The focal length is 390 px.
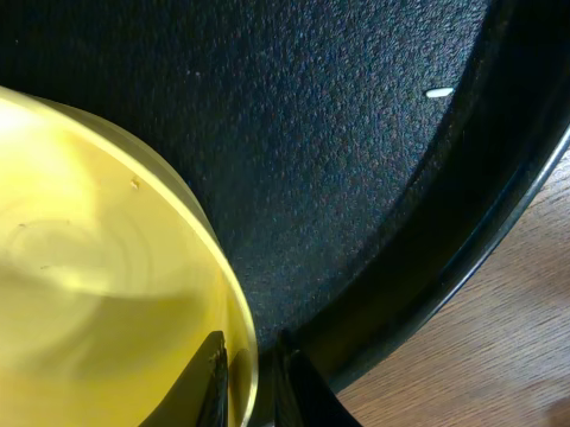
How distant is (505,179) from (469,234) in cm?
1.7

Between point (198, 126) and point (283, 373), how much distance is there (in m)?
0.069

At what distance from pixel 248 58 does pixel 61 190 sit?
6.4 cm

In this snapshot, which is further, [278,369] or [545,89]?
[545,89]

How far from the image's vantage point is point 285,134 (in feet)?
0.364

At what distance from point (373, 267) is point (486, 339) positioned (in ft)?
0.208

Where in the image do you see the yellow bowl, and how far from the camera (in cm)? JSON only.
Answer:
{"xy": [29, 239], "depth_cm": 11.0}

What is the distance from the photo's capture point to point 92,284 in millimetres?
120

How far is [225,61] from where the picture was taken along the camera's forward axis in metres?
0.101

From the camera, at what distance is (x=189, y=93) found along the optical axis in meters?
0.103

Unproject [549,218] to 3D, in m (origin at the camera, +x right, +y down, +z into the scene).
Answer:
(0.088, 0.002, 0.136)

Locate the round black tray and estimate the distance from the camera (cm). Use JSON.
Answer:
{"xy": [348, 155], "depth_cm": 11.6}

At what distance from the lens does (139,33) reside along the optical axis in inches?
3.76

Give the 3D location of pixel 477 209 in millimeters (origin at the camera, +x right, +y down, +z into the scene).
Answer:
(54, -1, 113)

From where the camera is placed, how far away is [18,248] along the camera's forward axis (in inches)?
4.38

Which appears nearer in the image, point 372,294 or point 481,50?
point 481,50

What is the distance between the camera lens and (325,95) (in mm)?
108

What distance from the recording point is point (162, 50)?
98 mm
